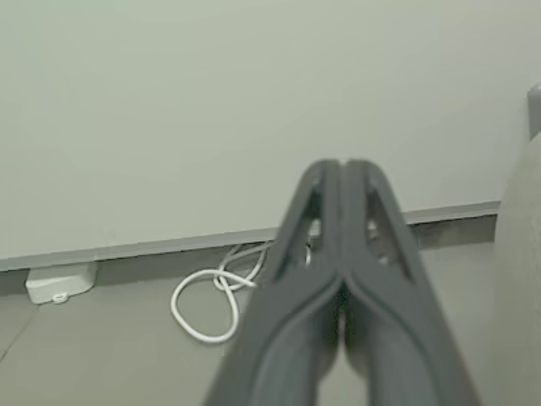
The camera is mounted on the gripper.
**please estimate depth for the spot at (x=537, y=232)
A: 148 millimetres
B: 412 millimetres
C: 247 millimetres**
B

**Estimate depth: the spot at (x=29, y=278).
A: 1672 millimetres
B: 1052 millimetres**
B

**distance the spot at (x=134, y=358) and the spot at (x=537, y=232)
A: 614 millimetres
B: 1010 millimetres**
A

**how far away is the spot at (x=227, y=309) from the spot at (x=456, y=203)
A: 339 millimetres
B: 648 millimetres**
A

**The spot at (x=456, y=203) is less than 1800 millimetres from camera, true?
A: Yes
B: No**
A

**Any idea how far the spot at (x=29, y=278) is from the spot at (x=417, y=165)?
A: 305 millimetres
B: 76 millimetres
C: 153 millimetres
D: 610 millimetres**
D

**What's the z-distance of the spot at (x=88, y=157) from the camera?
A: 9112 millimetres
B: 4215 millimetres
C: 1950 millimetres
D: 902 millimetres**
D

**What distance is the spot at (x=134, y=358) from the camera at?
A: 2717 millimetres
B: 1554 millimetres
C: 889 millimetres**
C

